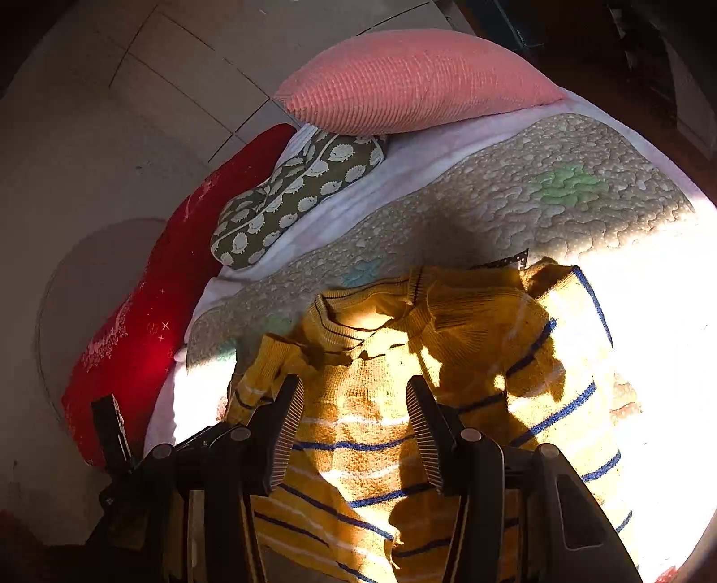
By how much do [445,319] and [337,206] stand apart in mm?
337

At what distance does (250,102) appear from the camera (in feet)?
4.644

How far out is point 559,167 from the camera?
0.201 m

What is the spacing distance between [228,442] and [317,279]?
31.1cm

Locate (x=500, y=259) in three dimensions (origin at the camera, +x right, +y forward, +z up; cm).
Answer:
(12.4, 20.7, 4.2)

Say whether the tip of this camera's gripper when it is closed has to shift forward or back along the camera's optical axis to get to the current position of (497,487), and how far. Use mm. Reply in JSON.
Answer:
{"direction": "back", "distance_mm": 80}

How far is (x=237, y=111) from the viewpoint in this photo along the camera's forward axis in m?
1.463

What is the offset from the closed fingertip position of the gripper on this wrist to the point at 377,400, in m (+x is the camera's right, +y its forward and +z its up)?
(0.015, 0.049, -0.025)

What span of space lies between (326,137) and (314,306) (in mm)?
311

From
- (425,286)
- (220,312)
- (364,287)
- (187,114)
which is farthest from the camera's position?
(187,114)

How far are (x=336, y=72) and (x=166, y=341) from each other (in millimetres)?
692

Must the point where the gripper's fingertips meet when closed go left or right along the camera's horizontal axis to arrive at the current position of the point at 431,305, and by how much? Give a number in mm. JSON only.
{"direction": "right", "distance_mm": 53}

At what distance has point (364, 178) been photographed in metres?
0.441

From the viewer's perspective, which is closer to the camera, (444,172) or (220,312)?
(444,172)

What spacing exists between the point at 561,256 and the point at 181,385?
71.8cm

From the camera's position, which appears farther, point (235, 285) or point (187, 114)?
point (187, 114)

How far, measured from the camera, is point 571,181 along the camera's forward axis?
18.6 centimetres

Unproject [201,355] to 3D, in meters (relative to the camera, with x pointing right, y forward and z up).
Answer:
(-0.314, 0.503, -0.096)

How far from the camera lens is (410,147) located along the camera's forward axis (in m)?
0.406

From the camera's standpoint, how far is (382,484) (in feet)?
0.460

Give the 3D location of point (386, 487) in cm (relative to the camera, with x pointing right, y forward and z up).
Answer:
(2.0, 13.8, -10.6)

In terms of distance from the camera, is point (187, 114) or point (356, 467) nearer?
point (356, 467)

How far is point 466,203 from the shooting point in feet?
0.876

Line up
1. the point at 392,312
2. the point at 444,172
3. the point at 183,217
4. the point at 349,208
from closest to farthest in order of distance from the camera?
the point at 392,312
the point at 444,172
the point at 349,208
the point at 183,217

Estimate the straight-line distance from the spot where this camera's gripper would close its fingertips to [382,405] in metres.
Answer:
0.056

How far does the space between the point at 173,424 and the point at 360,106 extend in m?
0.694

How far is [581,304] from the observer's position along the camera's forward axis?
114mm
